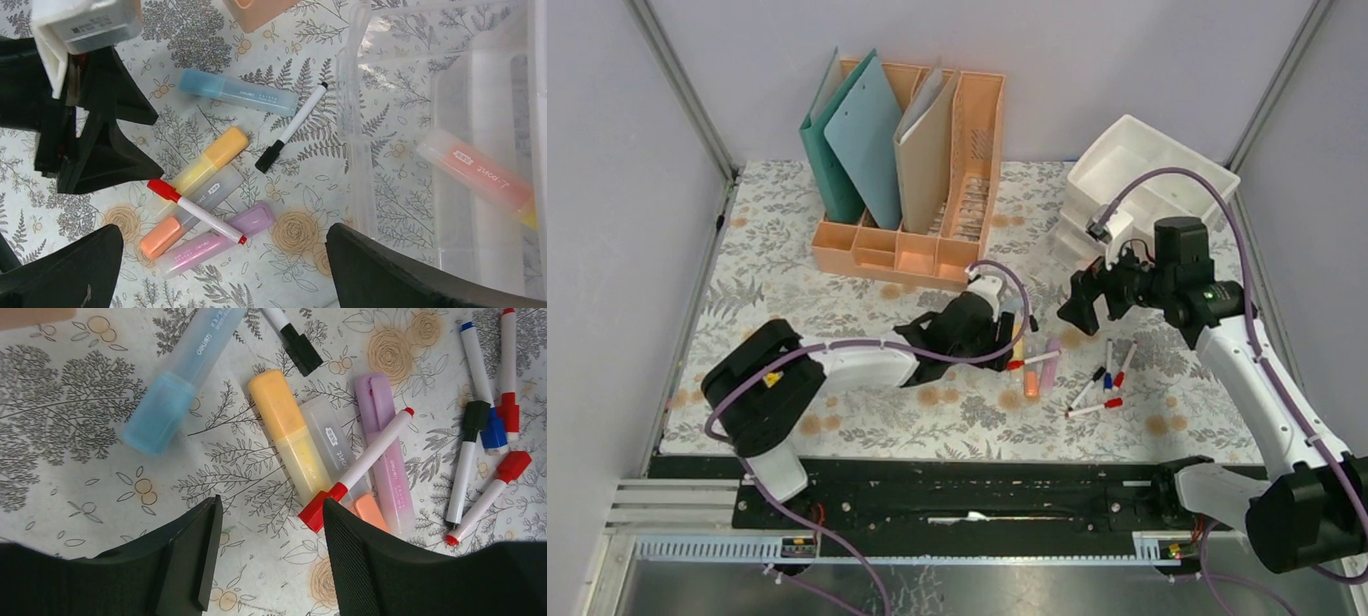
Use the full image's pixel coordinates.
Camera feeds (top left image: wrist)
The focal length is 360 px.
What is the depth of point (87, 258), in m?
0.112
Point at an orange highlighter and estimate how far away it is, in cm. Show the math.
Location: (477, 171)
Edge pixels: (475, 191), (494, 161)
Size in the image = √((494 - 475)² + (191 - 161)²) = 36 px
Physical size ≈ 2.3 cm
Depth = focal length × physical size / size in the image = 360 × 2.3 / 36 = 23.0 cm
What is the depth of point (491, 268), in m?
0.241
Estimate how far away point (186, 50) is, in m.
0.375
